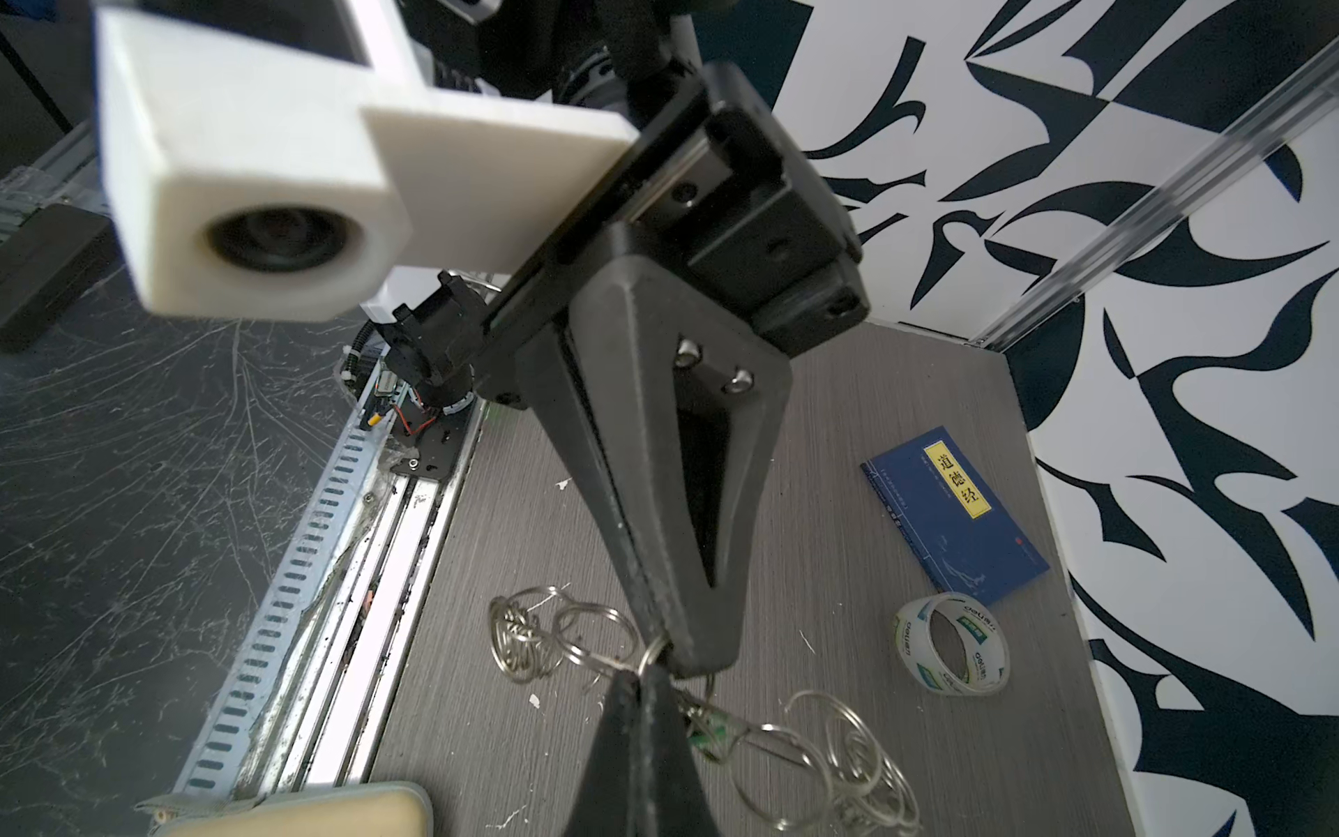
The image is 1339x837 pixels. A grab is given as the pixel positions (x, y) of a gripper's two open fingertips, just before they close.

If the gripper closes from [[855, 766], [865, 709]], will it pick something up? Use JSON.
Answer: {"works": true}

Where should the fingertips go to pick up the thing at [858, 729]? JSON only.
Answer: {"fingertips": [[837, 745], [875, 724]]}

